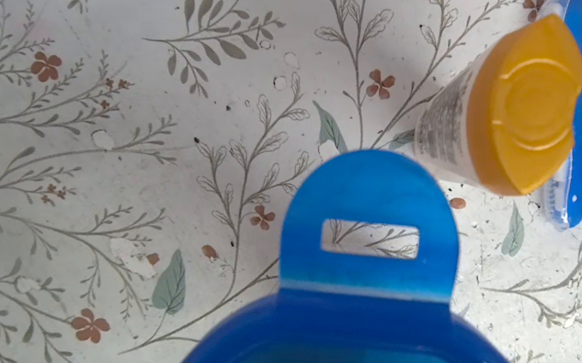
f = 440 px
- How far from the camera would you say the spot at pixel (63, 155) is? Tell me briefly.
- Its depth is about 24.5 cm.
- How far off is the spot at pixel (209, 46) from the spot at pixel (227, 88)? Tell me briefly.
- 2.1 cm or so.
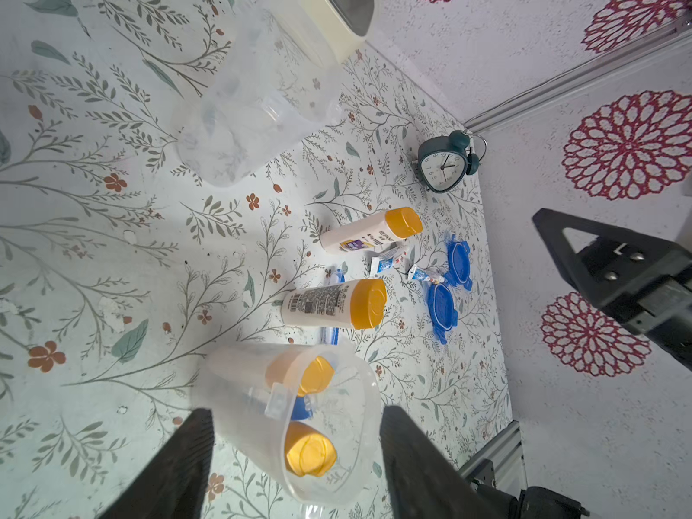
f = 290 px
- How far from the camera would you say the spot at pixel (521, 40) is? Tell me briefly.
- Its depth is about 64.0 cm.
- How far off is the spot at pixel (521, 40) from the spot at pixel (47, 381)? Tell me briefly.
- 87.2 cm or so.
